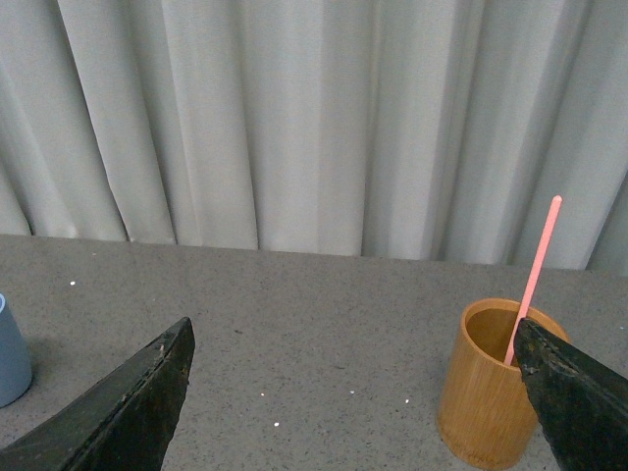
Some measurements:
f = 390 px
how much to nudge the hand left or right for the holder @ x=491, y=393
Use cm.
right 12.6
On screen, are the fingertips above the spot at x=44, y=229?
no
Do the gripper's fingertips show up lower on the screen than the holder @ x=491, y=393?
no
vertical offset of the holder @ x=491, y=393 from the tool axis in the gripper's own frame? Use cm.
down 17.9
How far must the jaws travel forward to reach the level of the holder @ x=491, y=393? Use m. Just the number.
0.121
